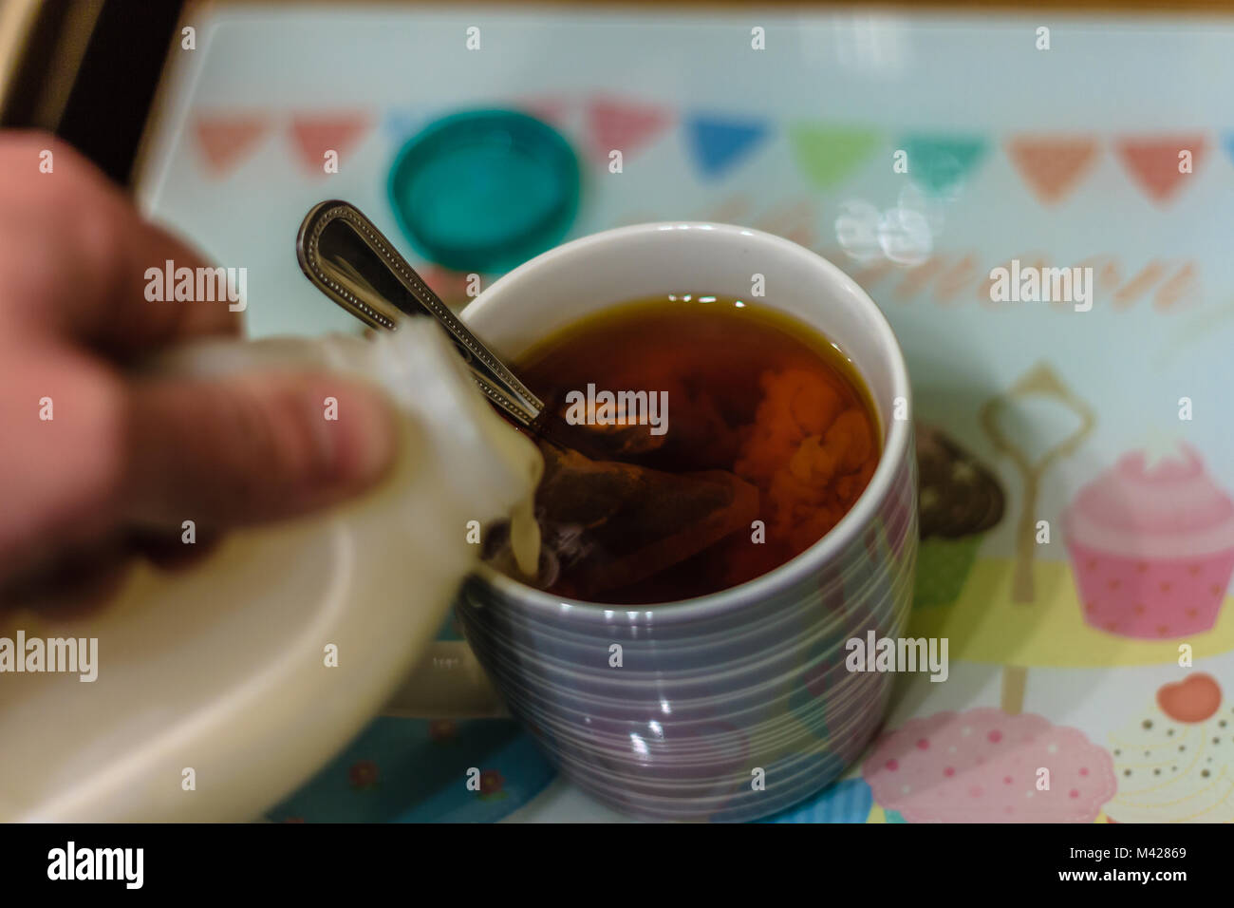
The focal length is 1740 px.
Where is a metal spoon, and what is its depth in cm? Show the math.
Position in the image: (407, 293)
Opposite edges: (301, 224), (627, 456)
Size in the image = sqrt((627 - 301)**2 + (456 - 224)**2) = 400 px
True size ~ 7.3 cm
Distance = focal length * true size / size in the image = 1740 * 7.3 / 400 = 31.8 cm
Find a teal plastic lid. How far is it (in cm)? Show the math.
Position in the image: (485, 189)
Opposite edges: (391, 199), (579, 179)
Size in the image = sqrt((579 - 391)**2 + (199 - 179)**2) = 189 px
True size ~ 4.8 cm
Distance = focal length * true size / size in the image = 1740 * 4.8 / 189 = 44.2 cm
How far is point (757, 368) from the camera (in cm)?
36.5
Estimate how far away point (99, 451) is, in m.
0.255
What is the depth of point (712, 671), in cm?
29.8
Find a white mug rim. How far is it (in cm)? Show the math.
Position in the image: (813, 551)
Opposite edges: (679, 617), (790, 239)
Size in the image = sqrt((790 - 679)**2 + (617 - 239)**2) = 394 px
True size ~ 6.7 cm
Distance = focal length * true size / size in the image = 1740 * 6.7 / 394 = 29.6 cm
